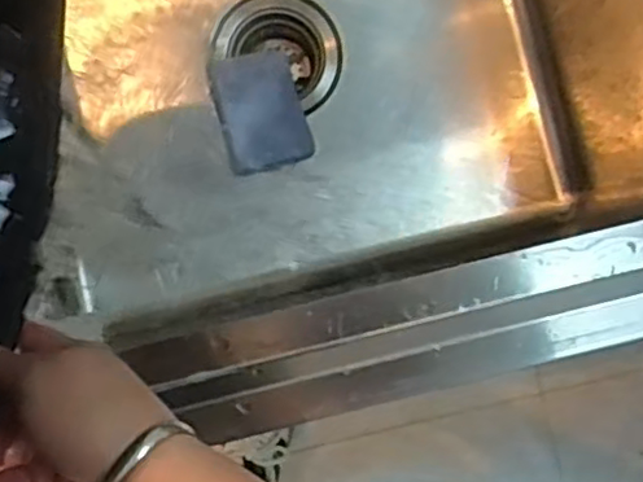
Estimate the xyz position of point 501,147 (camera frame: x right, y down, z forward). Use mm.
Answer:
(160, -84, 722)

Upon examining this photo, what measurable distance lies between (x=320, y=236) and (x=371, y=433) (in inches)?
24.61

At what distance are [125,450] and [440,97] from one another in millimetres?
480

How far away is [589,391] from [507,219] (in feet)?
2.14

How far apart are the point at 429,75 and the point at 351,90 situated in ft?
0.23

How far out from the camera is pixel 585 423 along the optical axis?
128.7 centimetres

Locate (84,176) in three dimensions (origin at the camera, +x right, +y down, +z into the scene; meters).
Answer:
(-0.141, -0.038, 0.476)

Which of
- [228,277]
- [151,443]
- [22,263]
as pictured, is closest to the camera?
[151,443]

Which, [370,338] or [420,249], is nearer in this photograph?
[370,338]

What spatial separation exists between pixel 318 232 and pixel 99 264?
19.3cm

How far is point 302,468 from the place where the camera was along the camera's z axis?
1.24 meters

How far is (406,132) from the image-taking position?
2.347 feet

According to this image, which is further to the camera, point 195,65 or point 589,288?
point 195,65

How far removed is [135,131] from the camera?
719 millimetres

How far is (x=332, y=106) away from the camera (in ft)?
2.35

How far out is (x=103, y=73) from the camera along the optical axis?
0.72 m

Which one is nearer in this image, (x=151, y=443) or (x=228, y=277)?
(x=151, y=443)

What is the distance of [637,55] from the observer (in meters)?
0.53

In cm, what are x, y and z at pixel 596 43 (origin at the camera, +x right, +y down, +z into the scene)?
(20.3, -14.5, 59.7)

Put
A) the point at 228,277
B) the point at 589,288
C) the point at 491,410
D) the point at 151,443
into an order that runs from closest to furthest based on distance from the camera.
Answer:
the point at 151,443
the point at 589,288
the point at 228,277
the point at 491,410

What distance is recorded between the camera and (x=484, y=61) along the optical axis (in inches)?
28.25

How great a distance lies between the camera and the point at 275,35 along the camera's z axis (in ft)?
2.52

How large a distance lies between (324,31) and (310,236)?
0.611ft
